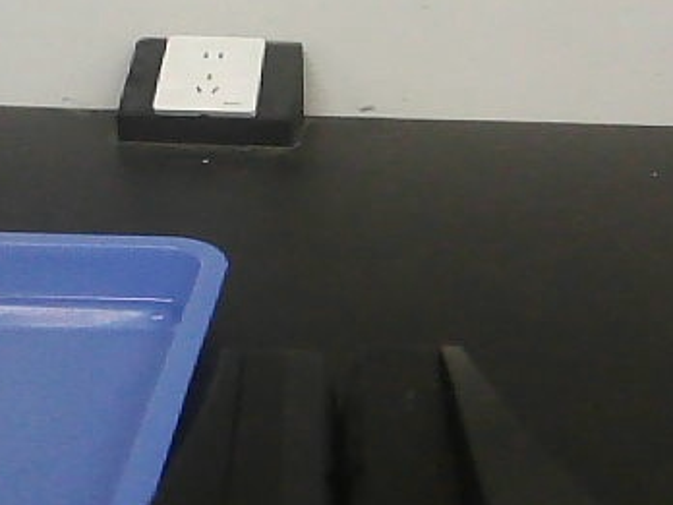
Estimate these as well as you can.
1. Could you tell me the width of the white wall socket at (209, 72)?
8.4 centimetres
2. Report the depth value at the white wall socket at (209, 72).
80.5 centimetres
